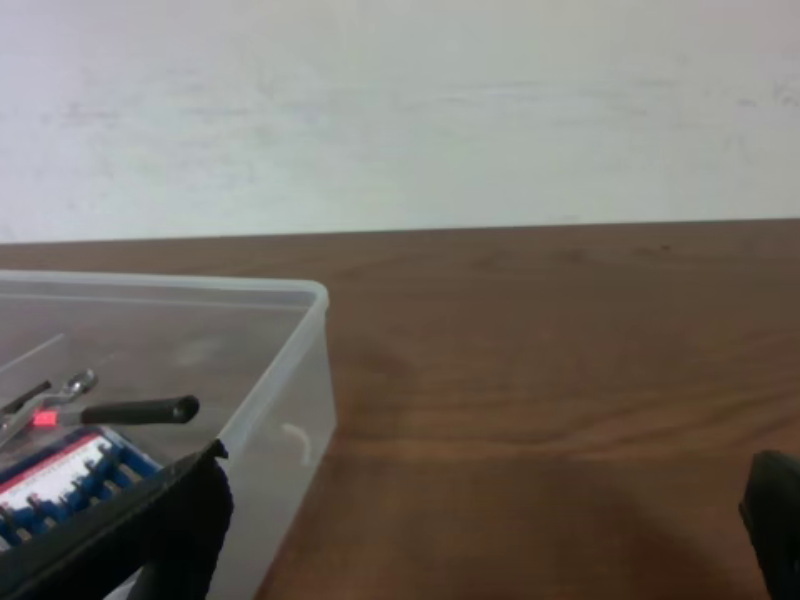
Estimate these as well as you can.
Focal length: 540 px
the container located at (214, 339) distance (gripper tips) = 28.8 centimetres
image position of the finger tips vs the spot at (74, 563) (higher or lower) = higher
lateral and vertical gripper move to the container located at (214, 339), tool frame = left by 16.6 centimetres; down by 9.0 centimetres
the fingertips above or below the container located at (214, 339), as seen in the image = below
